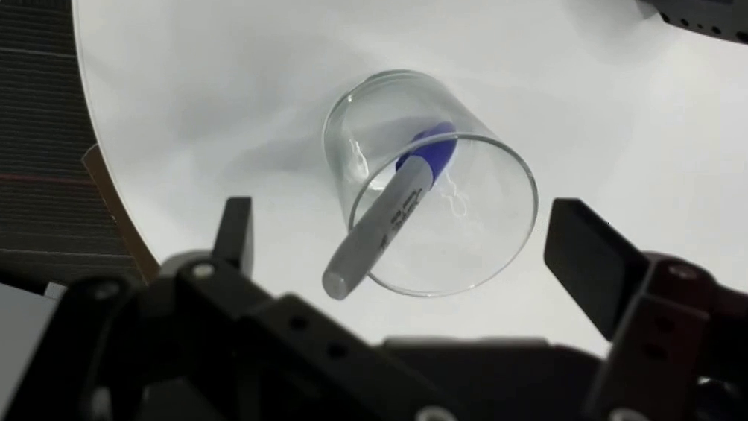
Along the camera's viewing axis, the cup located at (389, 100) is 28.9 centimetres out.
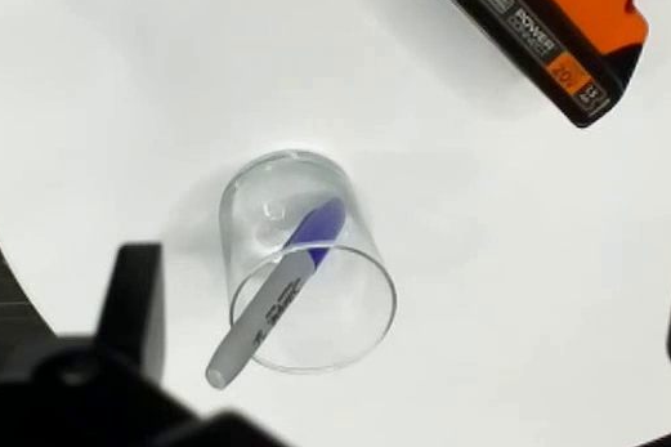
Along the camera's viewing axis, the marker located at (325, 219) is 48.2 centimetres out.
